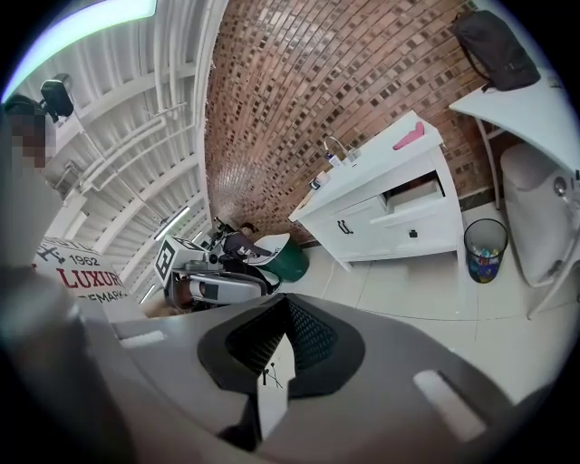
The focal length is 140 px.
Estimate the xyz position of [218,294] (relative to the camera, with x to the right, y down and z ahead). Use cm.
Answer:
(-8.4, 7.7, 14.5)

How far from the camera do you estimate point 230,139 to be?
5.080ft

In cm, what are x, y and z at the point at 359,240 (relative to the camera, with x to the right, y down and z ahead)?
(50.2, 8.0, 91.4)

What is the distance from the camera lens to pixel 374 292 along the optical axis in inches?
35.79

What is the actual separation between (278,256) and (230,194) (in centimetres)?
186.9

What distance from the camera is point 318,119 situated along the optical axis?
88.0cm

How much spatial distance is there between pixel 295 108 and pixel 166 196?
142.58 inches

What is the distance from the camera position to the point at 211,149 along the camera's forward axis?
193.9 centimetres

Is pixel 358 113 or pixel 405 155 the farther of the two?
pixel 358 113

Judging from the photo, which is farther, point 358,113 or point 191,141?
point 191,141

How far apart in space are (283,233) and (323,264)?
117.4cm

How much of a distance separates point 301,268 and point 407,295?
1382 mm

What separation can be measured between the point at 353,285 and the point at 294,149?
1.387 meters

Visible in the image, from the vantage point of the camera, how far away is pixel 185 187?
3.173 meters

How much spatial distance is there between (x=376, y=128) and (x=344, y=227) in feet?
2.412

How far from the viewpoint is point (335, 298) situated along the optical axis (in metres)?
1.173

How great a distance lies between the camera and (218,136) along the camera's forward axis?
5.286 ft

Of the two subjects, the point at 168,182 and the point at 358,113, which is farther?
the point at 168,182

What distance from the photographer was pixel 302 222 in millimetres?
1159

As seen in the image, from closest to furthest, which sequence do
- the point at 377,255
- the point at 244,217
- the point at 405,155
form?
the point at 405,155
the point at 377,255
the point at 244,217

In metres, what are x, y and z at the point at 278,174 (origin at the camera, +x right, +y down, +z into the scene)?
(-0.125, -0.669, 1.595)

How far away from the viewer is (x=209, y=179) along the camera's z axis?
2.889 metres

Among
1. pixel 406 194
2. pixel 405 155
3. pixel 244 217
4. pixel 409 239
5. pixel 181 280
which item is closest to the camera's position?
pixel 181 280
